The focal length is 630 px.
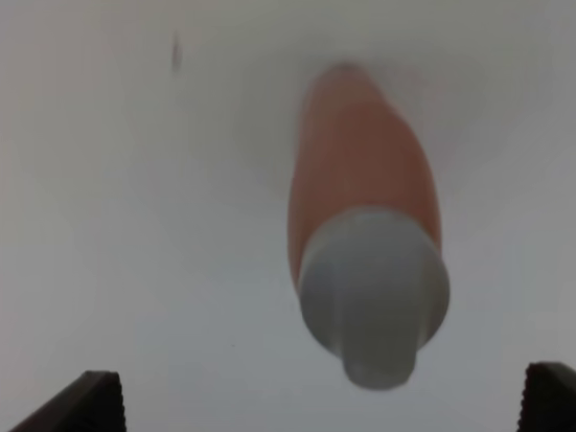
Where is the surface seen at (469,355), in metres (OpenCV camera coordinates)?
(0.068, 0.052, 0.235)

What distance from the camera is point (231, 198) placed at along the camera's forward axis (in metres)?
0.214

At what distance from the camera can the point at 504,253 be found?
0.223 metres

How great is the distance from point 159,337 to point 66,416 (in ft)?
0.429

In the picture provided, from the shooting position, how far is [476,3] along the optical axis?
19.8 cm

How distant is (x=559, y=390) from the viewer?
4.13 inches

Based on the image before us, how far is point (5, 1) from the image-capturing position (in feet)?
0.638

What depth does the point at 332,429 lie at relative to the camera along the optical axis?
0.799ft

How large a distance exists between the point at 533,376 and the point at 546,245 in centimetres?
11.8

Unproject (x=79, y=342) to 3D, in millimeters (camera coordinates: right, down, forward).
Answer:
(-74, 45, 229)

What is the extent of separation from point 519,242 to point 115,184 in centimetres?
14.0

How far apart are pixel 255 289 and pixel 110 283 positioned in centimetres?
5.0

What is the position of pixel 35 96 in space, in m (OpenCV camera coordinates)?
(-0.079, -0.037, 0.203)

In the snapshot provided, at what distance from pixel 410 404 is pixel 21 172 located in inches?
6.35

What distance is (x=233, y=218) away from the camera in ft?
0.708

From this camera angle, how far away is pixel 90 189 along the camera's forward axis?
0.696ft

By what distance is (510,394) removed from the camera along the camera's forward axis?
0.241 metres

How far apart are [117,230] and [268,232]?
51 millimetres
